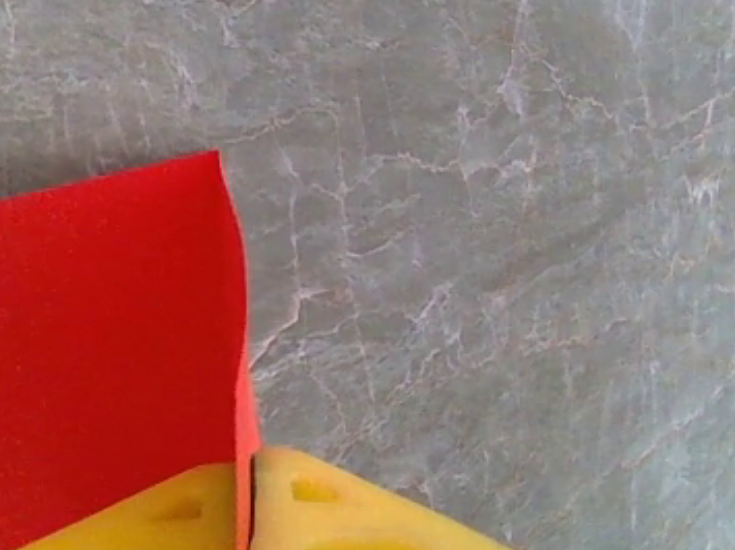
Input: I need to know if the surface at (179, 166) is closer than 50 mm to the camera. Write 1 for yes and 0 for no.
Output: 0
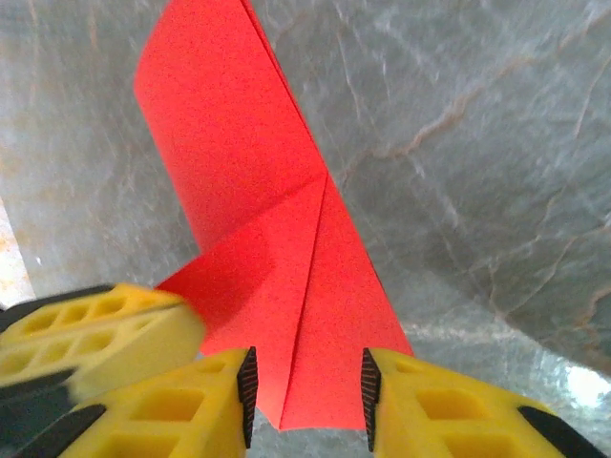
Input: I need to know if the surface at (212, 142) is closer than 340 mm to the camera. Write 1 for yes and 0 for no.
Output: 1
